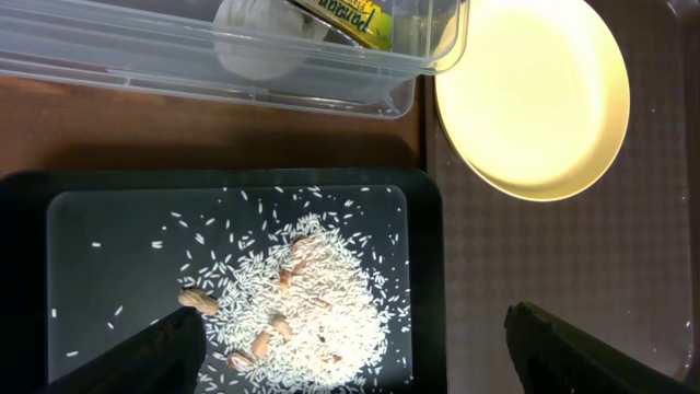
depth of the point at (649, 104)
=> 341 millimeters from the camera.
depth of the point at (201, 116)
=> 252 millimeters from the camera.
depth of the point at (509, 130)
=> 304 millimeters from the camera.
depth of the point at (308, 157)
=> 268 millimeters from the camera.
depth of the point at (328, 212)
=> 268 millimeters from the camera.
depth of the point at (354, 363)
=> 268 millimeters from the camera.
